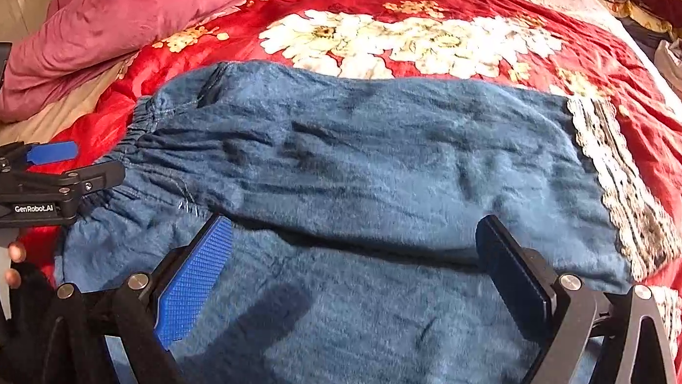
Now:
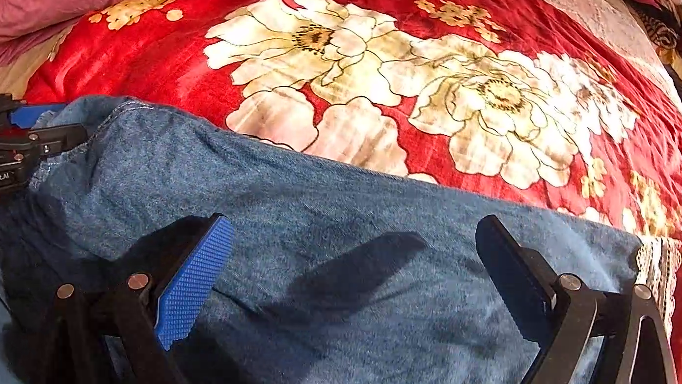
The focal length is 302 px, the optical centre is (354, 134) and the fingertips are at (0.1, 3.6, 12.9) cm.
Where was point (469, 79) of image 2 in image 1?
[424, 36]
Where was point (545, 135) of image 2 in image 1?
[477, 54]
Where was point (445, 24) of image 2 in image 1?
[405, 14]
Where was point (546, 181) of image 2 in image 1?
[482, 74]
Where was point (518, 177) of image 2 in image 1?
[461, 73]
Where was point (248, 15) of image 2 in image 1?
[281, 25]
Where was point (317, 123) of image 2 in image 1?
[339, 65]
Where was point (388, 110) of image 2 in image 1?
[377, 55]
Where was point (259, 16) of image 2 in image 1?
[288, 24]
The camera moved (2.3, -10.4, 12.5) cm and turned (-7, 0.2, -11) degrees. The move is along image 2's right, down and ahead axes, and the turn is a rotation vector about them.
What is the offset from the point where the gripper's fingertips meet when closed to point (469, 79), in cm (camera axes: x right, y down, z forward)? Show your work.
In image 1: (424, 36)
Lens distortion: small
Without the rotation = (424, 36) rotated by (7, -0.2, 11) degrees = (448, 10)
Parallax in y = 10 - 79 = -69 px
Pixels from centre = 10 - 134 = -124 px
Depth = (focal length · move down - pixels from centre · move ahead) / parallax = (302 · (-10.4) - (-124) · 12.5) / (-69) = (-3140.8 - (-1550)) / (-69) = -1590.8 / (-69) = 23.1 cm
Right of the camera ≈ 9.4 cm
Down from the camera ≈ -4.4 cm
Offset = (right, down, depth) - fingertips = (9.4, -4.4, 23.1) - (0.1, 3.6, 12.9) = (9.3, -8.0, 10.2) cm
Would closing now pinch that exact spot? no
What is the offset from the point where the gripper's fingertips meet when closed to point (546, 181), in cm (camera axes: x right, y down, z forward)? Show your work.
In image 1: (482, 74)
Lens distortion: too large to triangulate
Depth ≈ 16.7 cm
Right of the camera ≈ 12.6 cm
Down from the camera ≈ 3.1 cm
Offset = (right, down, depth) - fingertips = (12.6, 3.1, 16.7) - (0.1, 3.6, 12.9) = (12.5, -0.5, 3.8) cm
Would closing now pinch that exact spot? no
